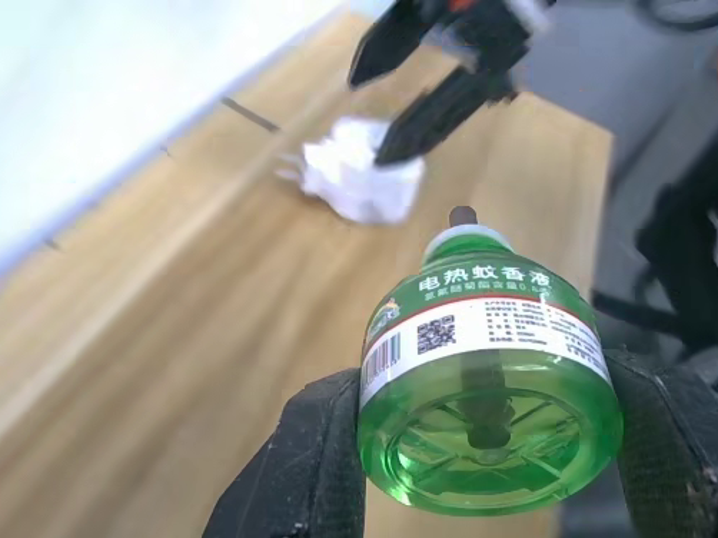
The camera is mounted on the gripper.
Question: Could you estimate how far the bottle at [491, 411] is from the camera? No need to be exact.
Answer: approx. 8 centimeters

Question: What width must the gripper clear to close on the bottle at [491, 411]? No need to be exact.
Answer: approx. 5 centimeters

